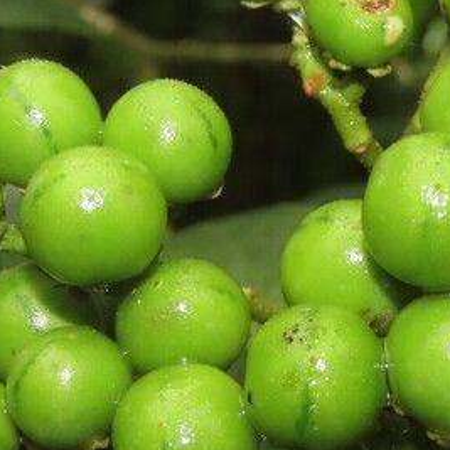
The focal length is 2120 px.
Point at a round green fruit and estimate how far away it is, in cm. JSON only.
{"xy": [184, 440], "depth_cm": 13.6}
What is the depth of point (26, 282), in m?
0.15
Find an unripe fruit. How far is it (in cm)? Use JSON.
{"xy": [32, 117], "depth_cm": 14.4}
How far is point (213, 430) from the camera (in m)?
0.14
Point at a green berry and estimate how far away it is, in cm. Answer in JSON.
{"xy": [435, 211], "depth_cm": 13.4}
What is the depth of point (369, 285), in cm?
14.2
